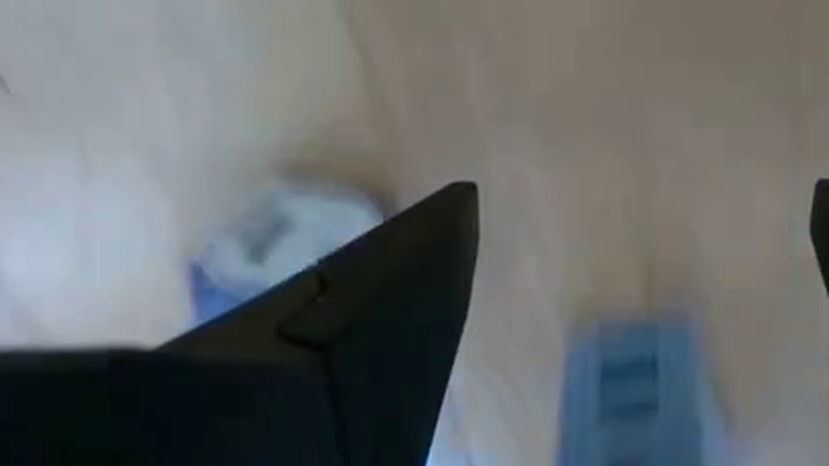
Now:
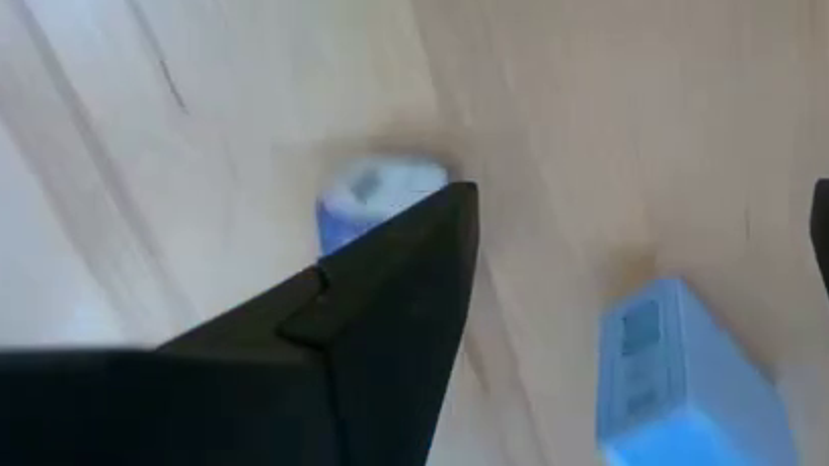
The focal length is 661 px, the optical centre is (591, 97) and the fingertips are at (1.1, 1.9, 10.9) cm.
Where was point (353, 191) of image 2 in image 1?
[245, 245]
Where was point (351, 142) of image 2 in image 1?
[247, 168]
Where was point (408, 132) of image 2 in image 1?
[328, 156]
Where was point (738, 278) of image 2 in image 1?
[744, 322]
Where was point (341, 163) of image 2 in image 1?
[233, 195]
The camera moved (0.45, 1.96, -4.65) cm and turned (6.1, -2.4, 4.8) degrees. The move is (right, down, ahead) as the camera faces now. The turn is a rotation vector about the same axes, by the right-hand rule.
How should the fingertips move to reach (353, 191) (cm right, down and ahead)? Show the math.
Same point in image 1: (245, 245)
Lens distortion: small
Without the rotation = (245, 245) rotated by (-6.1, 2.4, -4.8) degrees = (286, 345)
Disparity in y = 345 − 191 = 154 px
Pixels from centre = 345 − 97 = 248 px
Depth = (focal length × move down − pixels from centre × move ahead) ÷ disparity = (661 × 1.96 − 248 × (-4.65)) ÷ 154 = (1295.56 − (-1153.2)) ÷ 154 = 2448.76 ÷ 154 = 15.9 cm
Right of the camera = (x − centre x) × depth ÷ focal length = (353 − 591) × 15.9 ÷ 661 = -5.7 cm
Down from the camera = (y − centre y) × depth ÷ focal length = (191 − 97) × 15.9 ÷ 661 = 2.3 cm
From the fingertips = (right, down, depth) − fingertips = (-5.7, 2.3, 15.9) − (1.1, 1.9, 10.9) = (-6.8, 0.4, 5.0) cm
Between the fingers? no
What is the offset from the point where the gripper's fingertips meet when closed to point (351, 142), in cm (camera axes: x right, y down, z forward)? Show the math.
Same point in image 1: (247, 168)
Lens distortion: small
Without the rotation = (247, 168) rotated by (-6.1, 2.4, -4.8) degrees = (285, 266)
Disparity in y = 266 − 142 = 124 px
Pixels from centre = 266 − 97 = 169 px
Depth = (focal length × move down − pixels from centre × move ahead) ÷ disparity = (661 × 1.96 − 169 × (-4.65)) ÷ 124 = (1295.56 − (-785.85)) ÷ 124 = 2081.41 ÷ 124 = 16.8 cm
Right of the camera = (x − centre x) × depth ÷ focal length = (351 − 591) × 16.8 ÷ 661 = -6.1 cm
Down from the camera = (y − centre y) × depth ÷ focal length = (142 − 97) × 16.8 ÷ 661 = 1.1 cm
From the fingertips = (right, down, depth) − fingertips = (-6.1, 1.1, 16.8) − (1.1, 1.9, 10.9) = (-7.2, -0.8, 5.9) cm
Between the fingers? no
